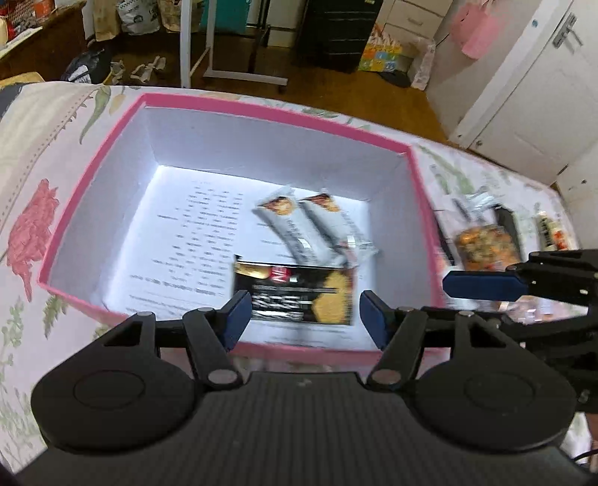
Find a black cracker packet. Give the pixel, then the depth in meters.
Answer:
[296, 295], 0.268 meters

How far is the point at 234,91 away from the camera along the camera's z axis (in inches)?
43.07

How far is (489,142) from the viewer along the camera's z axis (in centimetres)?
123.7

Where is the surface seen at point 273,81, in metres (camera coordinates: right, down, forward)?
(-0.128, -0.664, 1.119)

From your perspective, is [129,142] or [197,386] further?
[129,142]

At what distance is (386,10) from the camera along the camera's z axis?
1191mm

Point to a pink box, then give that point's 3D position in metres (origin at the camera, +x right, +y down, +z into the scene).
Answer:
[257, 112], at (-0.044, -0.116, 0.255)

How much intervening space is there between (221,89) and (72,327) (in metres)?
1.14

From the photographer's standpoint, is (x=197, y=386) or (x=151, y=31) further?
(x=151, y=31)

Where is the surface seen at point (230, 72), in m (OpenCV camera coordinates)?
(-0.322, -0.704, 1.071)

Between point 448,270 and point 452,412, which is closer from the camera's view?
point 452,412

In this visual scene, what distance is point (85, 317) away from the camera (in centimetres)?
21.3

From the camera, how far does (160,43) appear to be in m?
1.14

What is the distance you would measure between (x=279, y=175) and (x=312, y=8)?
1234mm

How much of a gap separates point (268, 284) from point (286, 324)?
4.3 cm

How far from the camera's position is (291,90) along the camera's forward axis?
1.19 metres

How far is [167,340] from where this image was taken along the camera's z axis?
0.280 ft

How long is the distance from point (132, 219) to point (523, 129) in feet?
5.62

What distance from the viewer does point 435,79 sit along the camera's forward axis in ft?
4.56
